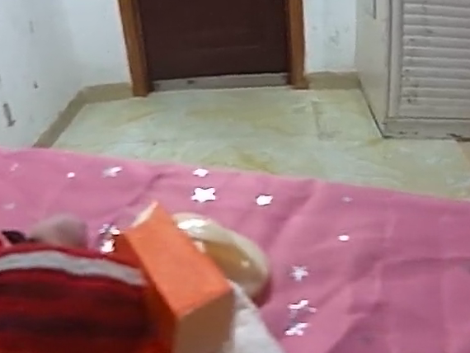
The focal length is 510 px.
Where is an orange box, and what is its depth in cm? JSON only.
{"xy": [189, 297], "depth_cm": 18.1}
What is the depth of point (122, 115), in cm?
246.3
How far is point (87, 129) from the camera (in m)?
2.373
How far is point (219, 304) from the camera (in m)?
0.181
